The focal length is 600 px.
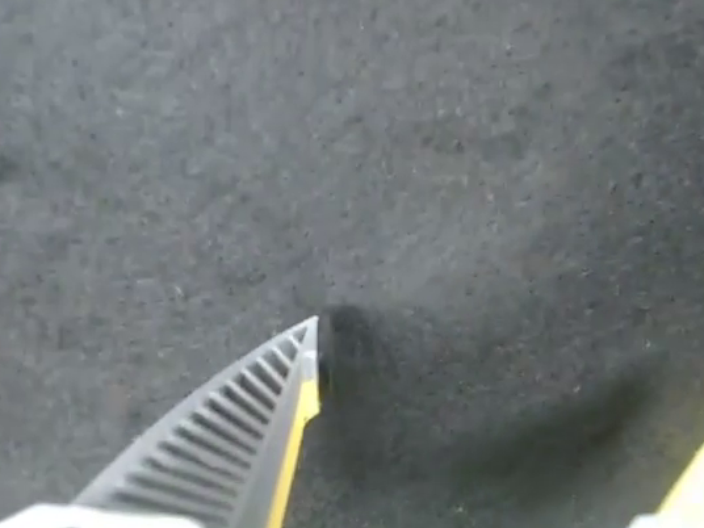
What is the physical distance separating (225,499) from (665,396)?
10.7cm

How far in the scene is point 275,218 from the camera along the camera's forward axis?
12.3 cm

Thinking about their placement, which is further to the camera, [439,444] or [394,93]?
[439,444]

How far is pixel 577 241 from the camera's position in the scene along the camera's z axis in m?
0.126

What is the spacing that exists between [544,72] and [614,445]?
0.297 ft

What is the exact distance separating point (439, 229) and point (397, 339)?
0.027m

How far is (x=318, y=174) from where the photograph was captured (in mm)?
120

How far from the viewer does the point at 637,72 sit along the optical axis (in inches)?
4.44

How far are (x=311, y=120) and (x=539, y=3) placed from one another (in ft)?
0.154

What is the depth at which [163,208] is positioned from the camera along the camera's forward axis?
0.123 m

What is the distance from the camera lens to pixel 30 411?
0.457 feet

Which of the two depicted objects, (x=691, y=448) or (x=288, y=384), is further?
(x=691, y=448)

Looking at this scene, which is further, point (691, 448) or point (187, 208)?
point (691, 448)

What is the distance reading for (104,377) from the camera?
137 mm

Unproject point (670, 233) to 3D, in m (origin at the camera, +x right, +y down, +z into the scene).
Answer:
(0.067, -0.007, 0.125)

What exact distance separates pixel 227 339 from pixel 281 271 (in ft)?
0.068

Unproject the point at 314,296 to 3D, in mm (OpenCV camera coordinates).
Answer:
(-8, 7, 130)

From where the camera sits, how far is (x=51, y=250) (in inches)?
4.94

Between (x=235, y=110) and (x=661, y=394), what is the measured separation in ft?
0.377

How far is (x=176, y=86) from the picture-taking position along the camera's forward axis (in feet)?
0.372

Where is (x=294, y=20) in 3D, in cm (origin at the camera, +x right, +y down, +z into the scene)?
(-1.1, -4.5, 10.9)
